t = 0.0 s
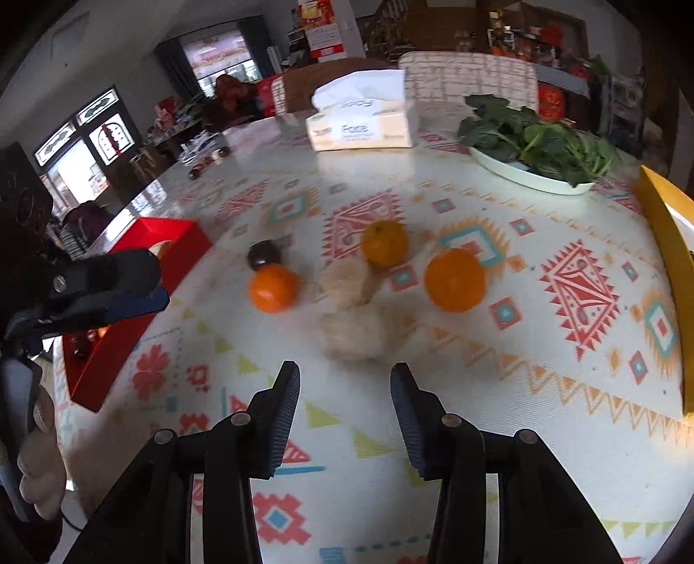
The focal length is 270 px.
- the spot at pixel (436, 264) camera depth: 5.3 inches
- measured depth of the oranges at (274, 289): 6.5 inches
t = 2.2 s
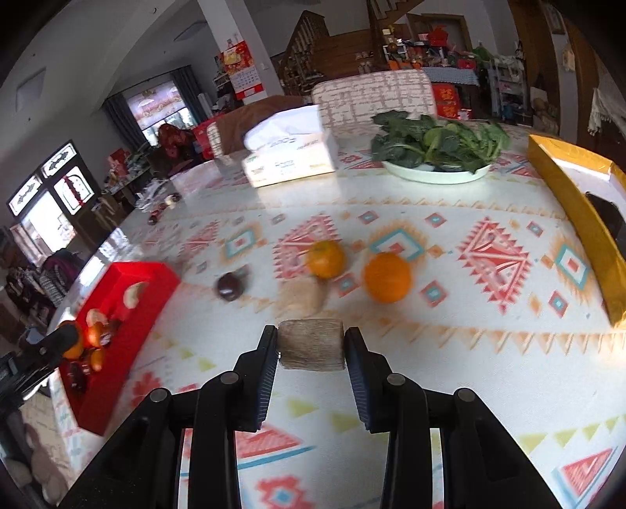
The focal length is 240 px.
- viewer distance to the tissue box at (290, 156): 12.9 inches
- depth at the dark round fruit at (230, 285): 8.2 inches
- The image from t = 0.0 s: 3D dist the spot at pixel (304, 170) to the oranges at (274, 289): 8.6 inches
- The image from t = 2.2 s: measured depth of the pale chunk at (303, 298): 6.9 inches
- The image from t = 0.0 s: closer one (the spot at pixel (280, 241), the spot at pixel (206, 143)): the spot at pixel (280, 241)
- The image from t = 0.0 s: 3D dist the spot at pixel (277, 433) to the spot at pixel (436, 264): 4.4 inches
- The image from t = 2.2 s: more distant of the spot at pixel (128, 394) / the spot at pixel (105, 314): the spot at pixel (105, 314)
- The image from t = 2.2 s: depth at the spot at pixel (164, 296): 9.9 inches
